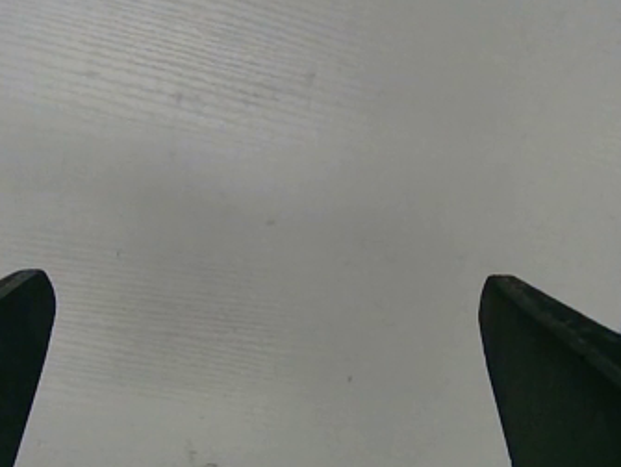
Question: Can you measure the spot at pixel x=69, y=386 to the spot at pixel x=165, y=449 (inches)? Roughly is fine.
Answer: 2 inches

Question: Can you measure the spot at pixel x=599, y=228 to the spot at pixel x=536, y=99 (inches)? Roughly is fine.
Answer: 3 inches

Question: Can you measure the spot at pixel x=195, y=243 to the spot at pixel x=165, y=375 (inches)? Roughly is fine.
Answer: 3 inches

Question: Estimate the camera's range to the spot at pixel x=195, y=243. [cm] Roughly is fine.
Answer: 35 centimetres

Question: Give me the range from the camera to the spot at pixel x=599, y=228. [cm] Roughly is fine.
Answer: 39 centimetres

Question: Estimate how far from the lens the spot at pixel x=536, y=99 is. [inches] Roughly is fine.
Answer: 15 inches

